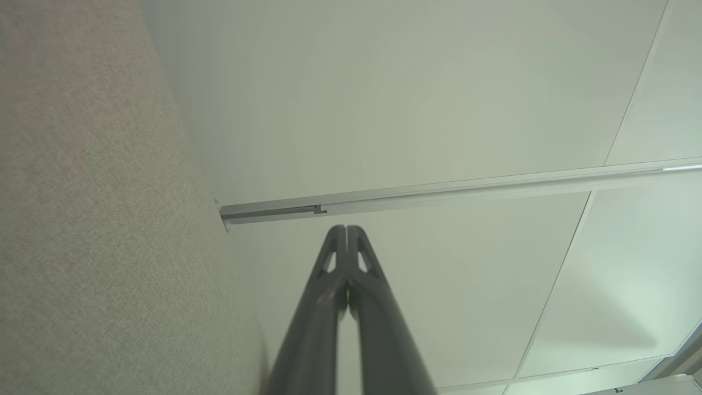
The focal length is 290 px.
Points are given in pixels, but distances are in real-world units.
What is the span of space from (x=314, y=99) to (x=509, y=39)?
38.1 centimetres

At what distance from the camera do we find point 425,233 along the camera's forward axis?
0.756m

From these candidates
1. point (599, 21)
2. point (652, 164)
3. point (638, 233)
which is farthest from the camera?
point (638, 233)

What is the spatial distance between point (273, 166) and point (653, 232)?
1041 mm

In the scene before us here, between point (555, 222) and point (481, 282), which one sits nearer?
point (555, 222)

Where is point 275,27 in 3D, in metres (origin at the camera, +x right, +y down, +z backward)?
(-0.133, -0.300, -0.507)

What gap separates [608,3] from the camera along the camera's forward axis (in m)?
0.497

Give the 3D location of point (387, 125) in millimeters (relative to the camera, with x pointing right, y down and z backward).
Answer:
(76, -149, -604)

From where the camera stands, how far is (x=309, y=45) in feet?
1.716

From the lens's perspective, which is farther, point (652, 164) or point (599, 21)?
point (652, 164)

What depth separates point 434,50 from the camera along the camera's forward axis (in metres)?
0.536

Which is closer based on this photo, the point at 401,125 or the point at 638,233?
the point at 401,125

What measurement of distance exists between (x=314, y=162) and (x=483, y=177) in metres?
0.391

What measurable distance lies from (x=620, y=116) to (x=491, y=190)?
1.010ft

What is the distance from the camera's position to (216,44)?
1.704ft

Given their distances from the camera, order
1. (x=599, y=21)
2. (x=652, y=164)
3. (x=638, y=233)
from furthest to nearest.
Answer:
(x=638, y=233), (x=652, y=164), (x=599, y=21)

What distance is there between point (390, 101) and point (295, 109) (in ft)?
0.620

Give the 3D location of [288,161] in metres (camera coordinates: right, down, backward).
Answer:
(-0.137, -0.078, -0.637)

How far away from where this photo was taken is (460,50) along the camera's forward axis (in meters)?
0.537

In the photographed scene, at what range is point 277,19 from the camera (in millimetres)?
501

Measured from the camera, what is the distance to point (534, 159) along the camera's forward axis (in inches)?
25.73

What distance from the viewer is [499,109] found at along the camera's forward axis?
0.595m

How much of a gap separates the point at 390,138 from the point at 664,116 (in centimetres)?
60.5
